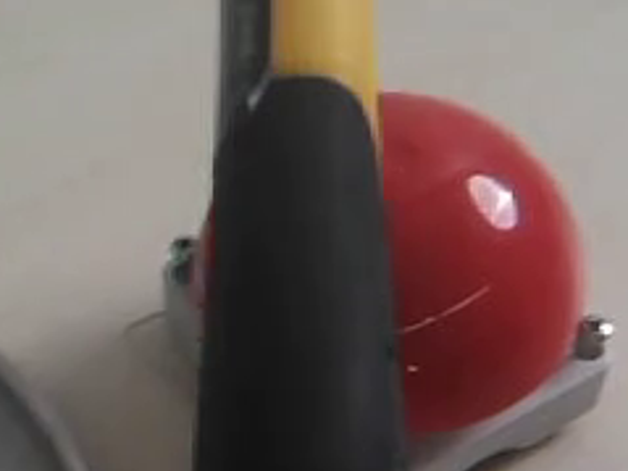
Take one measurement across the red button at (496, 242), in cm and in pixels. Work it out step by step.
Actual size ≈ 8.0 cm
Opposite edges: (485, 116), (515, 451)
Size in the image = √((515 − 485)² + (451 − 116)²) = 336 px
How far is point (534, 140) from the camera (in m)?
0.385
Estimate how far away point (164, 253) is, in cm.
35.5
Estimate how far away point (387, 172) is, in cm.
27.2
